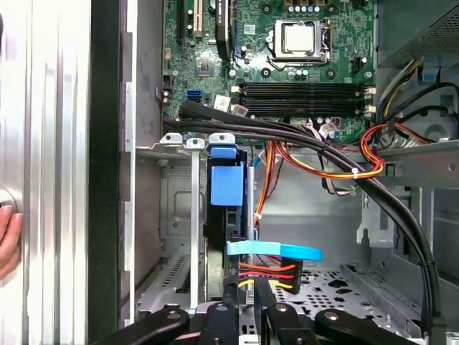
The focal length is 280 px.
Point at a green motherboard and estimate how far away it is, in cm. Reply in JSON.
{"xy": [193, 66], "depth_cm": 33.4}
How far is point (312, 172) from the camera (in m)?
0.26
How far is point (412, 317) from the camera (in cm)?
22.1
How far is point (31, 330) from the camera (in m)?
0.36
